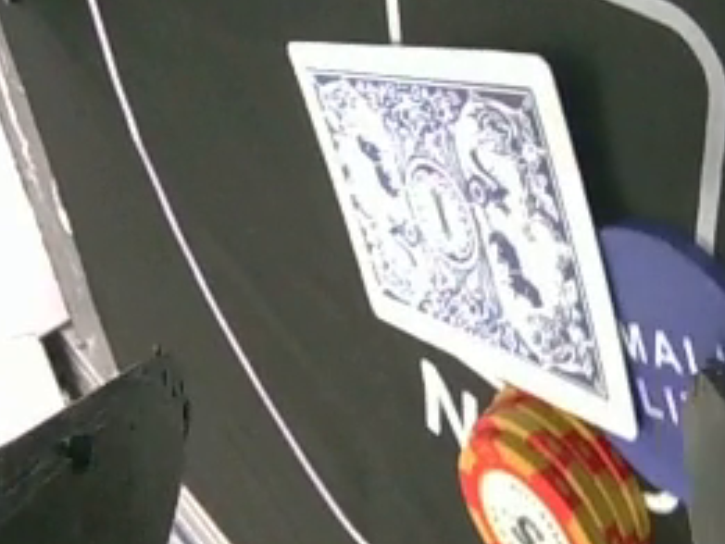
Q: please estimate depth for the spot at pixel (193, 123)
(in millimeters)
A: 292 millimeters
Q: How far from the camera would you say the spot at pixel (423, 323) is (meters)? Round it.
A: 0.22 meters
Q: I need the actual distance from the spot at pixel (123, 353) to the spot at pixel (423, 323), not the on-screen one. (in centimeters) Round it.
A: 31 centimeters
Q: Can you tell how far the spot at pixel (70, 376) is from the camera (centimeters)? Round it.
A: 68 centimeters
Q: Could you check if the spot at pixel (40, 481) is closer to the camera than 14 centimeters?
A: Yes
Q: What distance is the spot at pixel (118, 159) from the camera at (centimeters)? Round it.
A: 37 centimeters
